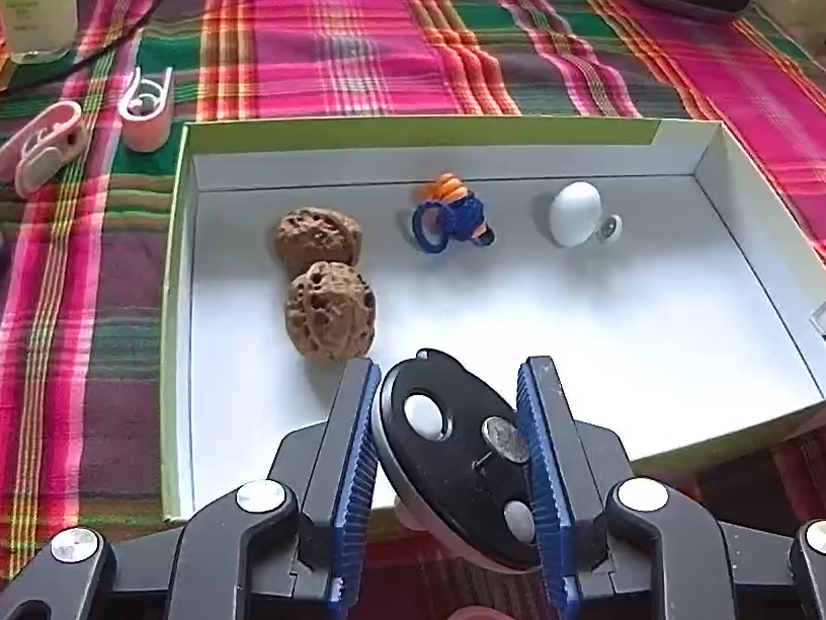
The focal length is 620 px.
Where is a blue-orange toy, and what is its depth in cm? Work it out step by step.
Location: (449, 212)
Endpoints: (412, 229), (482, 203)
Size in pixels = √((482 − 412)² + (229 − 203)²) = 75 px
True size ≈ 2.8 cm
Depth = focal length × true size ÷ size in pixels = 620 × 2.8 ÷ 75 = 23.1 cm
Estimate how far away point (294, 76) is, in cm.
30.6
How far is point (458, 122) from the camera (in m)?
0.245
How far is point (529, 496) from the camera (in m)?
0.102
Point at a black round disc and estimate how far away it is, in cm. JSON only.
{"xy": [456, 473], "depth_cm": 9.7}
